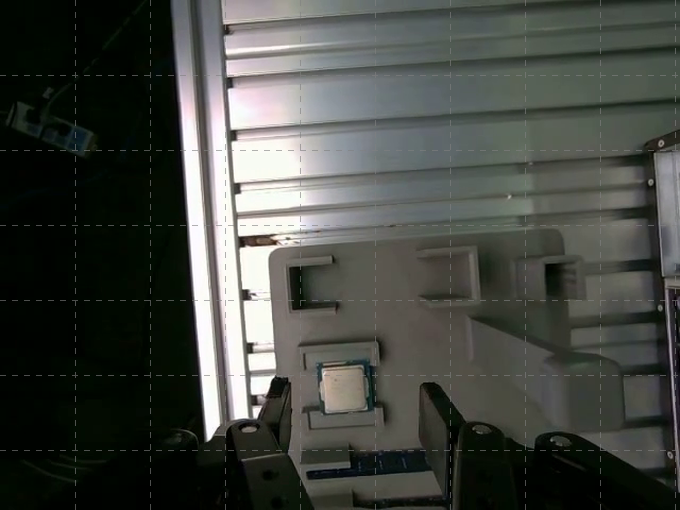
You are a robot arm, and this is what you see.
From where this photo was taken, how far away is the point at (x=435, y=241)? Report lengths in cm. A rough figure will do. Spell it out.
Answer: thirty-one centimetres
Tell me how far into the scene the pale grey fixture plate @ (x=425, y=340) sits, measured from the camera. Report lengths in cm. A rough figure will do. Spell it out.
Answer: thirty-one centimetres
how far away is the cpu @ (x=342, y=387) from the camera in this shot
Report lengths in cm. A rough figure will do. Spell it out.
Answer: thirty centimetres
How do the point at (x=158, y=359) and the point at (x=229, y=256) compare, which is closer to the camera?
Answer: the point at (x=229, y=256)
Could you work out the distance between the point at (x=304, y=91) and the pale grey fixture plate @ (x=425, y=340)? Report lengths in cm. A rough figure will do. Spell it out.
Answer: twenty-one centimetres
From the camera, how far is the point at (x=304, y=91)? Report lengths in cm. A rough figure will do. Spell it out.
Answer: thirty-one centimetres
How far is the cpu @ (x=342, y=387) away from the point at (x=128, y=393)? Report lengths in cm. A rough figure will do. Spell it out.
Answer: one hundred eight centimetres
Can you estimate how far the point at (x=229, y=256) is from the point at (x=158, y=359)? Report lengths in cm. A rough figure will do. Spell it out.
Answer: ninety-seven centimetres
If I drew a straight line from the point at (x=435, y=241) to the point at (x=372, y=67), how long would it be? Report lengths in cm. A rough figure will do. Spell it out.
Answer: fourteen centimetres
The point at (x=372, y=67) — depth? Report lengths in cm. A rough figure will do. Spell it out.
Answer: thirty-one centimetres
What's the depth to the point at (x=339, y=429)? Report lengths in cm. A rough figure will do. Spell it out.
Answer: thirty centimetres
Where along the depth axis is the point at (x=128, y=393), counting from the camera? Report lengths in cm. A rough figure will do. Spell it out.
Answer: one hundred sixteen centimetres
